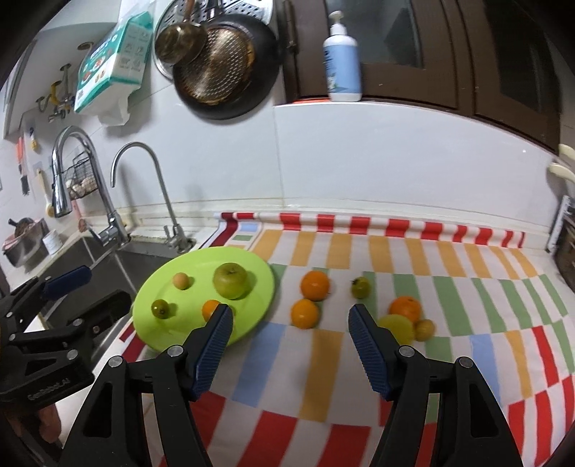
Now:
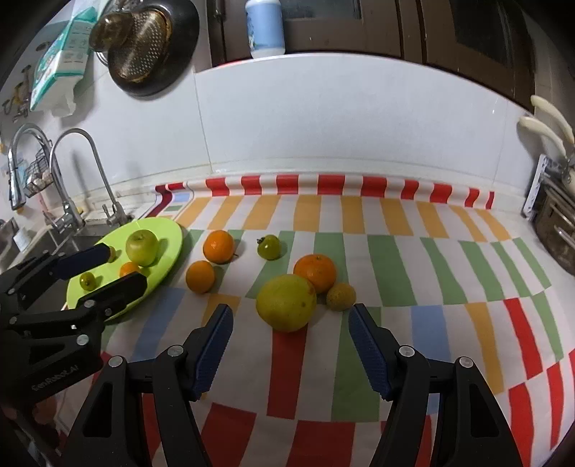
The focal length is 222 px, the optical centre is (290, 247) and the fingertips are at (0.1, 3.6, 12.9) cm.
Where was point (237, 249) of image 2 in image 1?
[330, 288]
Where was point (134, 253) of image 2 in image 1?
[225, 287]
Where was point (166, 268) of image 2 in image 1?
[265, 304]
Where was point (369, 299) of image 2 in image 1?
[440, 331]
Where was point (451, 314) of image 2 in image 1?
[496, 340]
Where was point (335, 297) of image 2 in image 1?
[422, 331]
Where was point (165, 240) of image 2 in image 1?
[251, 274]
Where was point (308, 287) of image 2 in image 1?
[411, 325]
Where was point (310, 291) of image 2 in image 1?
[412, 328]
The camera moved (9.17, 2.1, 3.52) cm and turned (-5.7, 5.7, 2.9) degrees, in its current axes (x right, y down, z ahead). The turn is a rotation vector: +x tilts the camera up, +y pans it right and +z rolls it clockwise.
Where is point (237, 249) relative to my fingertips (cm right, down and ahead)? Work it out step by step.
Same point in image 1: (330, 288)
Lens distortion: small
Without the rotation = (330, 288) rotated by (5.7, -5.7, -2.9) degrees = (309, 264)
Disparity in x = 309 − 237 = 72 px
Pixels from centre = 309 − 290 = 19 px
Depth = (focal length × move right − pixels from centre × move ahead) / disparity = (222 × 9.17 − 19 × 3.52) / 72 = (2035.74 − 66.88) / 72 = 1968.86 / 72 = 27.3 cm
Right of the camera = (x − centre x) × depth / focal length = (237 − 290) × 27.3 / 222 = -6.5 cm
Down from the camera = (y − centre y) × depth / focal length = (249 − 247) × 27.3 / 222 = 0.2 cm
From the fingertips = (right, down, depth) − fingertips = (-6.5, 0.2, 27.3) − (0.1, 3.6, 12.9) = (-6.6, -3.4, 14.4) cm
Would the fingertips close on that exact spot? no
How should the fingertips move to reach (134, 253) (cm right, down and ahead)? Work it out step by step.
Same point in image 1: (225, 287)
Lens distortion: too large to triangulate
Depth ≈ 23.3 cm
Right of the camera ≈ -20.0 cm
Down from the camera ≈ 0.9 cm
From the fingertips = (right, down, depth) − fingertips = (-20.0, 0.9, 23.3) − (0.1, 3.6, 12.9) = (-20.1, -2.7, 10.4) cm
Would the fingertips close on that exact spot? no
